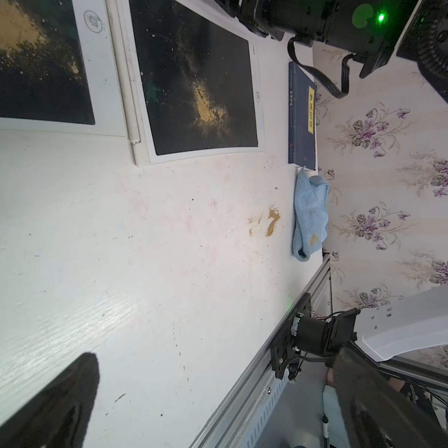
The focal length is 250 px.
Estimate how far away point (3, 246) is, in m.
0.151
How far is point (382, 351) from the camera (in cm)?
38.8
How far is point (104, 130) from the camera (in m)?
0.199
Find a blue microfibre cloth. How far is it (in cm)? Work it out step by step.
Location: (313, 187)
Edges: (308, 258), (312, 176)
Apparent size = sqrt((312 - 308)^2 + (258 - 176)^2) = 82 px
Physical size ≈ 17.1 cm
Depth = focal length * physical size / apparent size = 250 * 17.1 / 82 = 52.1 cm
